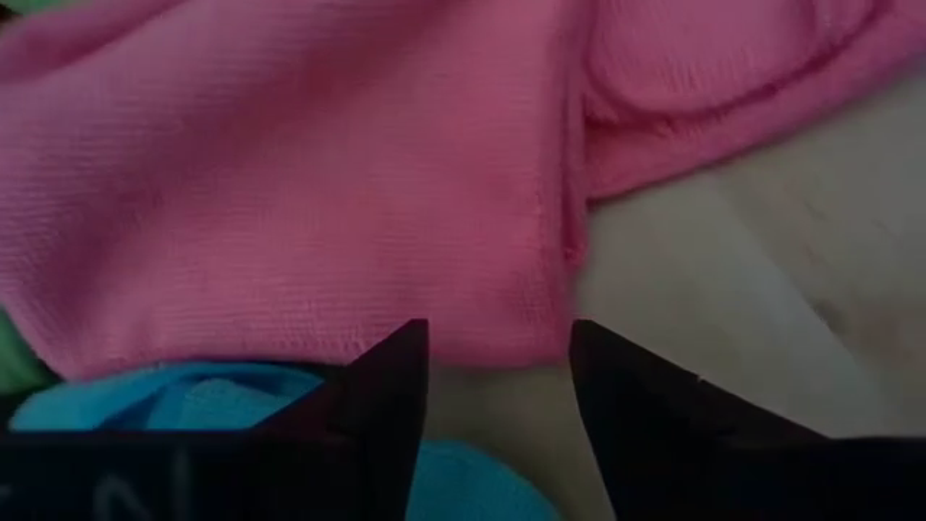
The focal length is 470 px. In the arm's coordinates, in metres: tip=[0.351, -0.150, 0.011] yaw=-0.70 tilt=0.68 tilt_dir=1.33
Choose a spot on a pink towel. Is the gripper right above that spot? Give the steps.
Pink towel: at (304, 171)
Where the gripper would land: (512, 346)
Offset right in the image ≈ -0.045 m
Offset up in the image ≈ 0.042 m
Image right, in the arm's axes = (cos(yaw), sin(yaw)) = (cos(-0.70), sin(-0.70)) = (0.765, -0.644)
Image up, in the arm's axes = (-sin(yaw), cos(yaw)) = (0.644, 0.765)
Move = offset right * image right + offset up * image up = -0.045 * (0.765, -0.644) + 0.042 * (0.644, 0.765) = (-0.007, 0.061) m
New position = tip + move = (0.351, -0.150) + (-0.007, 0.061) = (0.344, -0.089) m
Length of the move = sqrt((-0.007)^2 + 0.061^2) = 0.061 m
Lined up (within 0.02 m)? 0.061 >= 0.02, so no
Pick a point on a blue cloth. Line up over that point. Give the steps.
Blue cloth: at (188, 397)
Where the gripper would land: (512, 346)
Offset right in the image ≈ -0.070 m
Offset up in the image ≈ -0.011 m
Image right, in the arm's axes = (cos(yaw), sin(yaw)) = (cos(-0.70), sin(-0.70)) = (0.765, -0.644)
Image up, in the arm's axes = (-sin(yaw), cos(yaw)) = (0.644, 0.765)
Move = offset right * image right + offset up * image up = -0.070 * (0.765, -0.644) + (-0.011) * (0.644, 0.765) = (-0.061, 0.037) m
New position = tip + move = (0.351, -0.150) + (-0.061, 0.037) = (0.290, -0.113) m
Length of the move = sqrt((-0.061)^2 + 0.037^2) = 0.071 m
Lined up before the move (within 0.02 m)? 0.071 >= 0.02, so no
